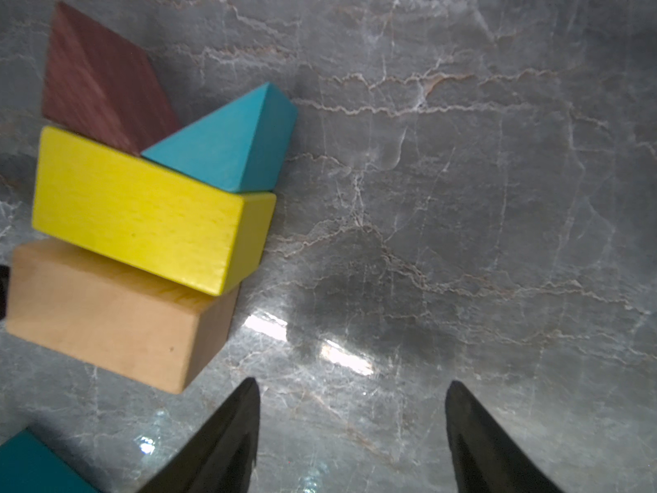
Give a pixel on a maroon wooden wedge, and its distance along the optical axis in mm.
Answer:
(98,81), 79 mm

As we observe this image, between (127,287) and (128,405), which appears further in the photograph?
(128,405)

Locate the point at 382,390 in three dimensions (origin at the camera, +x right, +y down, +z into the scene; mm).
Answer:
(23, 57, 117)

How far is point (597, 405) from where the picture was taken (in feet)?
0.350

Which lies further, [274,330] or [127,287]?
[274,330]

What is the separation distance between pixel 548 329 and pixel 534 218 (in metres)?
0.042

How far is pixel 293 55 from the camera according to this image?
97mm

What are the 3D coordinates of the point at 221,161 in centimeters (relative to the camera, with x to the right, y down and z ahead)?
(-2.9, -2.2, 7.8)

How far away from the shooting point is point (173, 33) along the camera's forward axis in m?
0.101

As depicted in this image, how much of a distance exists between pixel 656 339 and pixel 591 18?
0.112 meters

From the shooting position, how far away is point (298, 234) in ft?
0.356

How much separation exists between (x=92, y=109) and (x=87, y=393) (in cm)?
11.9

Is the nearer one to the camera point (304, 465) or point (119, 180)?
point (119, 180)

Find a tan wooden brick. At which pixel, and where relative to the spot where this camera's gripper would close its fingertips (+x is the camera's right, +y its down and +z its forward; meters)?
[106, 311], offset (-0.075, -0.030, -0.005)

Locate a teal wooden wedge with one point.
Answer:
[226,141]

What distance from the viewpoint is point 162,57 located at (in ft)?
0.338

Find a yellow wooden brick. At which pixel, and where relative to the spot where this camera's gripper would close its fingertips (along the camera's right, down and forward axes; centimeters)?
(141, 208), offset (-6.1, -5.8, -1.3)

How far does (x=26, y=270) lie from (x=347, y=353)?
0.108m

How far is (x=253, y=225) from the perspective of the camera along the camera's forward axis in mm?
91

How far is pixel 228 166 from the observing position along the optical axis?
0.078 meters

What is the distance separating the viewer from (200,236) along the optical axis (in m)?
0.082
